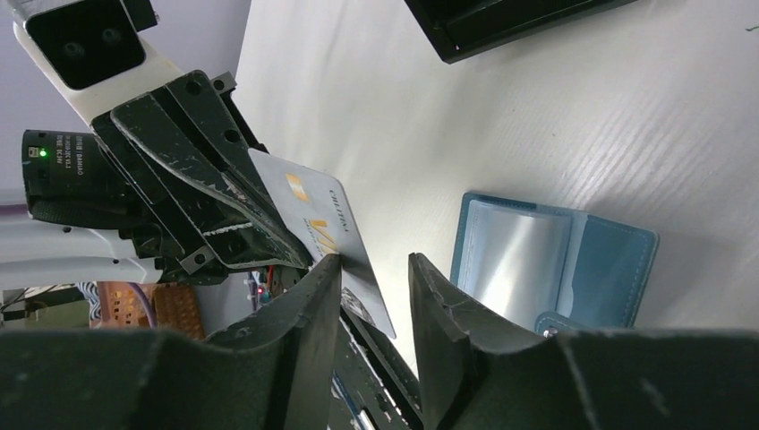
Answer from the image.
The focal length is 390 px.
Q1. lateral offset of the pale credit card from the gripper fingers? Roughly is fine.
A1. Left 23 millimeters.

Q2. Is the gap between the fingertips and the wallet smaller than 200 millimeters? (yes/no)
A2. Yes.

